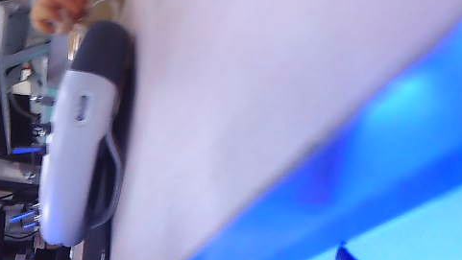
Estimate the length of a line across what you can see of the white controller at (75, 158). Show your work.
Physical span ≈ 19.3 cm
Opposite edges: (59, 244), (102, 22)
Apparent span = √((102 − 59)² + (244 − 22)²) = 226 px
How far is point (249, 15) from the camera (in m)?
0.116
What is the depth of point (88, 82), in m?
0.318
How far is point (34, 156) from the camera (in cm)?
147.3
